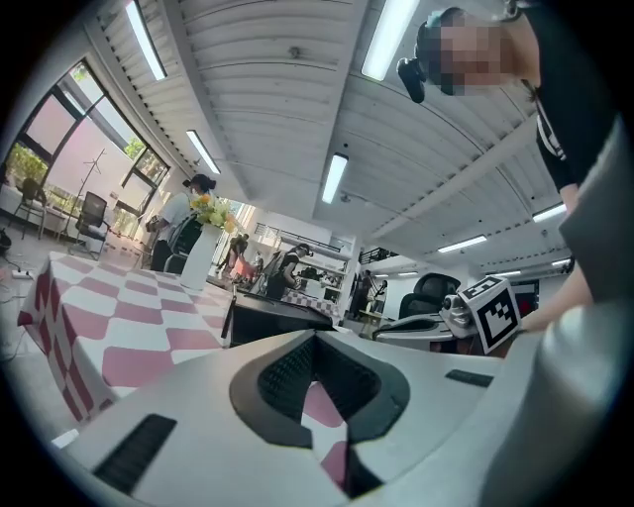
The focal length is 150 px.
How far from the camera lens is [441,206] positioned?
2.309 metres

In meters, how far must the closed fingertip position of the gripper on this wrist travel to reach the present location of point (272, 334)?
0.235

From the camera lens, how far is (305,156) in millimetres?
2338

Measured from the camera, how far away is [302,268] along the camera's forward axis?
4.210 metres

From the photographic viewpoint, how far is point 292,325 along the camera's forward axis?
0.305 m

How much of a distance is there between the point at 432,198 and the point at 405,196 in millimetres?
507

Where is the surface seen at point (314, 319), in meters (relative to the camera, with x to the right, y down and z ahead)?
(-0.006, 0.162, 0.340)

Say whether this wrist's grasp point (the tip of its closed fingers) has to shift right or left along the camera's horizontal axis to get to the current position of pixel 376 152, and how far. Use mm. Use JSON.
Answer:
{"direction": "right", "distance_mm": 867}

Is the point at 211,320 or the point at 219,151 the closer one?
the point at 211,320

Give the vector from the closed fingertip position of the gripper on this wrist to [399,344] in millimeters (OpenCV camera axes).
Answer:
(100, 67, 51)

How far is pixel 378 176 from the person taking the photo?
7.545 feet

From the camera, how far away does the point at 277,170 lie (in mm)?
2857

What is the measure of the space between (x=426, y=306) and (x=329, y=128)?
2042mm

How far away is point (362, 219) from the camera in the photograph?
383.1 centimetres

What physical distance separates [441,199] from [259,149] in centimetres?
331.6

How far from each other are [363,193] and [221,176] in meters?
3.759

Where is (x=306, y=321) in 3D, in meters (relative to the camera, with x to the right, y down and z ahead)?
(-0.023, 0.157, 0.319)

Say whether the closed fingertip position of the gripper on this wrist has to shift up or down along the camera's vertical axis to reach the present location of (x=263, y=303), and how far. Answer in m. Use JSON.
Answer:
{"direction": "down", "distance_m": 0.073}

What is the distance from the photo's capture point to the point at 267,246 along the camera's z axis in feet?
15.039

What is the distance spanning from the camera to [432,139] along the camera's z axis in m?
1.323

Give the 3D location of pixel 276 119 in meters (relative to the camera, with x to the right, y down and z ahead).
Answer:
(-0.579, -1.931, 1.704)

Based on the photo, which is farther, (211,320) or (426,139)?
(426,139)

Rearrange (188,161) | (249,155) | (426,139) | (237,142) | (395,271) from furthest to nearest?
(395,271)
(188,161)
(249,155)
(237,142)
(426,139)

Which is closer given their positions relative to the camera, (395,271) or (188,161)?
(188,161)

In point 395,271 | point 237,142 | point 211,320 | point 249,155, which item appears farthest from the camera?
point 395,271

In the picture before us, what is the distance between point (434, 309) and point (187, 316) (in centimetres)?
107.4

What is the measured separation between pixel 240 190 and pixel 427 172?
452.1 cm
